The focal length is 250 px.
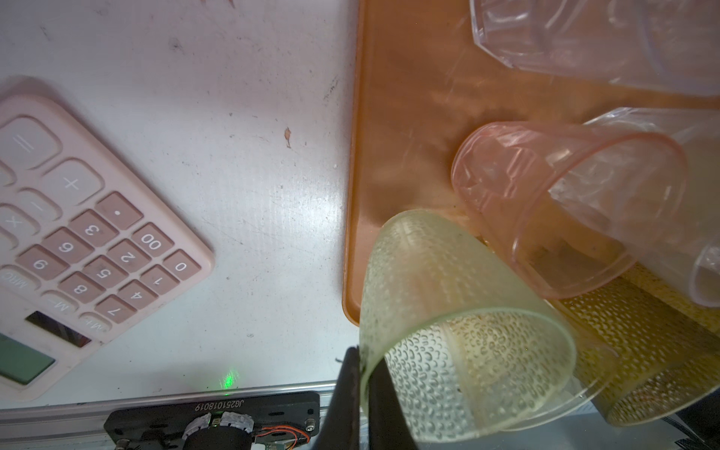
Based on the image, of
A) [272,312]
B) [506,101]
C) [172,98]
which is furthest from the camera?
[272,312]

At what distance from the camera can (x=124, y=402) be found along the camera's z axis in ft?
0.779

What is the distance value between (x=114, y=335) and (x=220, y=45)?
7.42 inches

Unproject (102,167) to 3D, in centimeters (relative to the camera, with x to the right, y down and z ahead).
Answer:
(-13.6, -2.6, 13.2)

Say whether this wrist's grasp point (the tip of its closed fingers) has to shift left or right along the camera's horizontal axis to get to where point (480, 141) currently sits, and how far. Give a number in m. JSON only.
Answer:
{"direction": "right", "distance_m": 0.070}

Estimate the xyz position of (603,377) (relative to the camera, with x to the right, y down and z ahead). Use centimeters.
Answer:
(13.9, 8.4, 14.5)

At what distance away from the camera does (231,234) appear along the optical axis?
0.566 feet

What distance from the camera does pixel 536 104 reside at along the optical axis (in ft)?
0.513

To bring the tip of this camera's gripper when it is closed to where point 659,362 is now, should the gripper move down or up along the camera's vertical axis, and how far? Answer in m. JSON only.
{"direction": "down", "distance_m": 0.019}

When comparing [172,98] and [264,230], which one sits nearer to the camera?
[172,98]

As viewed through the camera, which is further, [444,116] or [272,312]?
[272,312]

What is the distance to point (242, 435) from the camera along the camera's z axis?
0.865 ft

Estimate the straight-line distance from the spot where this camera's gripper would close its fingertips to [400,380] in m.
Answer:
0.028

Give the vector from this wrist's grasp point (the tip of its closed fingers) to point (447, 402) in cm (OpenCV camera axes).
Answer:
(3.7, 2.2, 1.4)

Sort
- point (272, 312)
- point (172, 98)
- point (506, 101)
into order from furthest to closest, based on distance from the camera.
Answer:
point (272, 312) > point (506, 101) > point (172, 98)

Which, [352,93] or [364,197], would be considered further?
[364,197]

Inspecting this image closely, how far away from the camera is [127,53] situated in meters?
0.121

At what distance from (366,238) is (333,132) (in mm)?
73

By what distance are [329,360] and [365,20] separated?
0.846ft

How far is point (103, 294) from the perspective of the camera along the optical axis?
15.8 cm

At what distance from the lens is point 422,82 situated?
0.141m

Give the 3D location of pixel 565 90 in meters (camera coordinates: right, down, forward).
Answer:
(0.125, -0.075, 0.154)

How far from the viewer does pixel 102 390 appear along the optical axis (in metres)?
0.227

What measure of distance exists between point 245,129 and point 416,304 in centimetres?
12.9

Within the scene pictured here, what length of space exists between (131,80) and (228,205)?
0.240ft

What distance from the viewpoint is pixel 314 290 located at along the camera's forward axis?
20.6 centimetres

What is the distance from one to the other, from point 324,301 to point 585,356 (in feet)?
0.589
